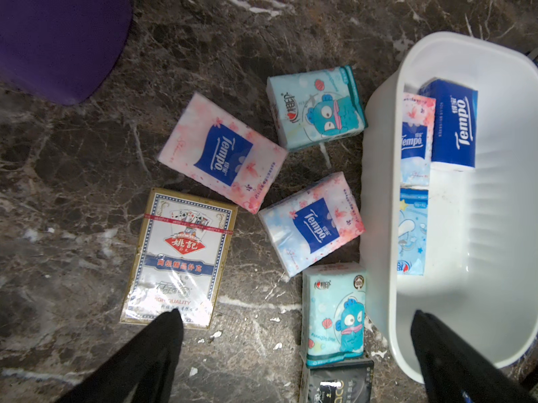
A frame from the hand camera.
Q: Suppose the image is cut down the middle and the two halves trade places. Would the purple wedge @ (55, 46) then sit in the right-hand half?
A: Yes
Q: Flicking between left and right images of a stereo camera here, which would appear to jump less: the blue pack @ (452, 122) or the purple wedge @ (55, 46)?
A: The blue pack
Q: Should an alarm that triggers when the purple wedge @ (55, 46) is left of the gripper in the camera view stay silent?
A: No
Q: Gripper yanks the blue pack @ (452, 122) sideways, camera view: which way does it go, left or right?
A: Left
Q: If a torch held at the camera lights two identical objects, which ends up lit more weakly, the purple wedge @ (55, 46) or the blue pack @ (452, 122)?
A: The blue pack
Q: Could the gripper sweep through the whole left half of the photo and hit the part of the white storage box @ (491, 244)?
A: No
